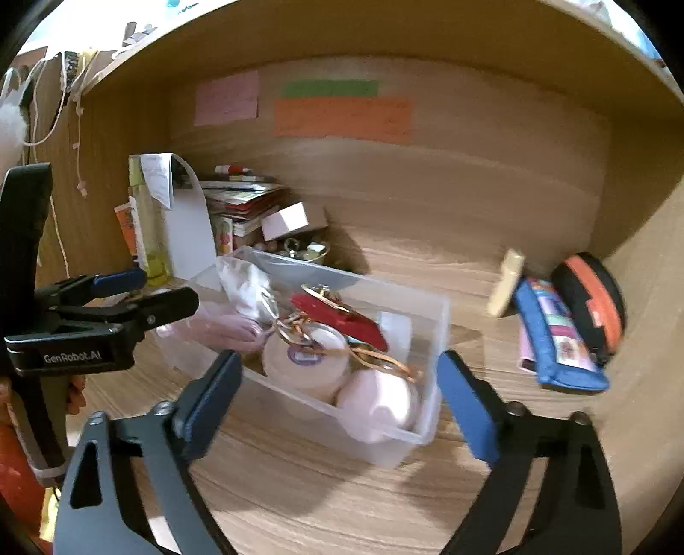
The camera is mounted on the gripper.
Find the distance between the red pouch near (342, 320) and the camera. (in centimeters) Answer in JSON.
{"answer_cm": 18.4}
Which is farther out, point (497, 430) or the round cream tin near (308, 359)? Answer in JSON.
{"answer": "round cream tin near (308, 359)"}
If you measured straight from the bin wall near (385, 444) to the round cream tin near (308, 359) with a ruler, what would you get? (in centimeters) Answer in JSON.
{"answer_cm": 8.4}
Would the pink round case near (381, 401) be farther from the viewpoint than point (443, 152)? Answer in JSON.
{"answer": false}
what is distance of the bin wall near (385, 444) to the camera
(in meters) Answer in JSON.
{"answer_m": 0.147}
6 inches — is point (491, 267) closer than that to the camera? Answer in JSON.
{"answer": false}
